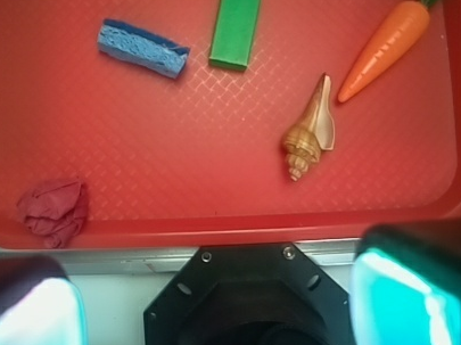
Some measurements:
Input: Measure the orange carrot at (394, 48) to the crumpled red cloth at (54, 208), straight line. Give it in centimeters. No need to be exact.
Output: roughly 28cm
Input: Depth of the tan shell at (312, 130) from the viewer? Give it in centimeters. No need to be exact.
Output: roughly 27cm
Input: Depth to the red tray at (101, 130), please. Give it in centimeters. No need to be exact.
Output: roughly 29cm
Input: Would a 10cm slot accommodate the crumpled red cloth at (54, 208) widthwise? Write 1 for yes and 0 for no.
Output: 1
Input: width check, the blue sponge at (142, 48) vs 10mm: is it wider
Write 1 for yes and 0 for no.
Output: 1
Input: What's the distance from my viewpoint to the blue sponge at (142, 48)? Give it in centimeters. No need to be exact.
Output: roughly 28cm
